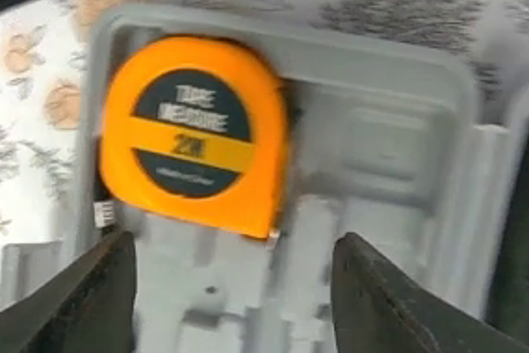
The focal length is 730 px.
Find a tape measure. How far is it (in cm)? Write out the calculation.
Position in the image: (193, 143)
Opposite edges: (104, 122), (287, 144)
Size in pixels = sqrt((287 - 104)**2 + (144 - 122)**2) = 184 px
Physical size ~ 5.9 cm
Distance from the camera = focal length * physical size / size in pixels = 730 * 5.9 / 184 = 23.4 cm
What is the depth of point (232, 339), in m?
0.246
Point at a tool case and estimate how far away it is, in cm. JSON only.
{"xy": [399, 166], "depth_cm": 22.7}
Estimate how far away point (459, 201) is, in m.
0.211
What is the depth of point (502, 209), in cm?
20.8
